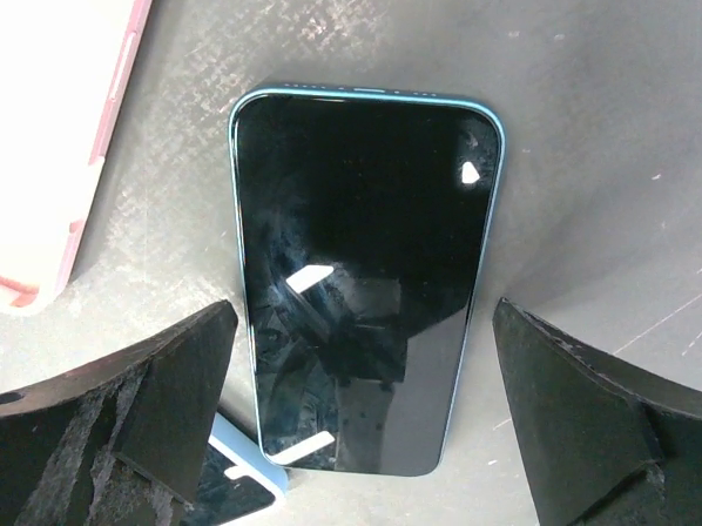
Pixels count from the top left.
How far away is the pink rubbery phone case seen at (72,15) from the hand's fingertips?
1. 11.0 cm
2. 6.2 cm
1. 11.0 cm
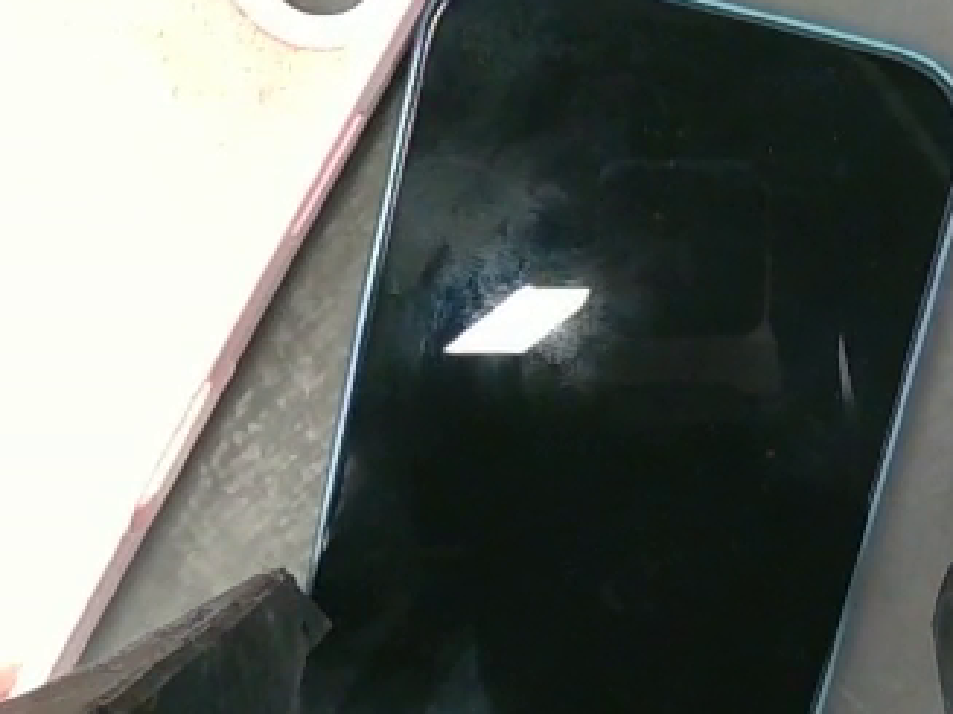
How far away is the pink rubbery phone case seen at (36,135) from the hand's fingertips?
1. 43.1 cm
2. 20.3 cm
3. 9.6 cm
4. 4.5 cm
3. 9.6 cm
